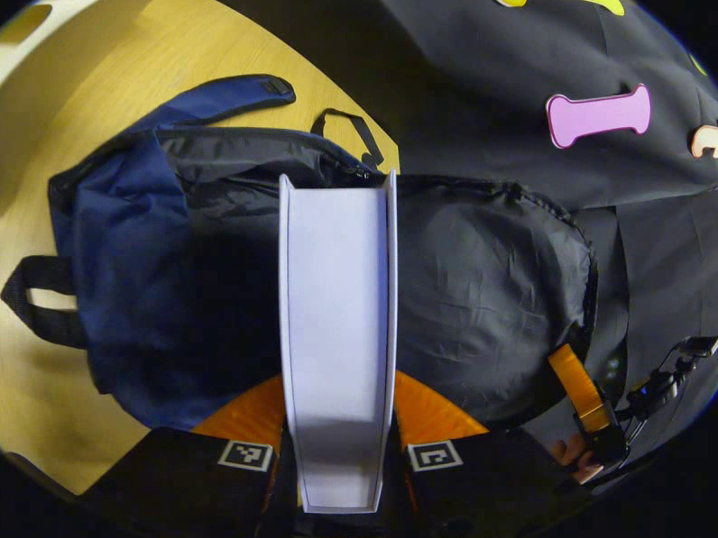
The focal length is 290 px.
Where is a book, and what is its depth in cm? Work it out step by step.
Pixel: (338, 322)
Edges: (280, 344), (395, 344)
Size in the image = 395 - 280 = 115 px
True size ≈ 4.0 cm
Distance = focal length × true size / size in the image = 290 × 4.0 / 115 = 10.1 cm
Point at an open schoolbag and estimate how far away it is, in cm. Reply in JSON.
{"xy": [221, 267], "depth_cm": 20.5}
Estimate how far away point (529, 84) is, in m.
0.33
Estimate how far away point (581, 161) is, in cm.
45.8
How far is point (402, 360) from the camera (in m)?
0.17
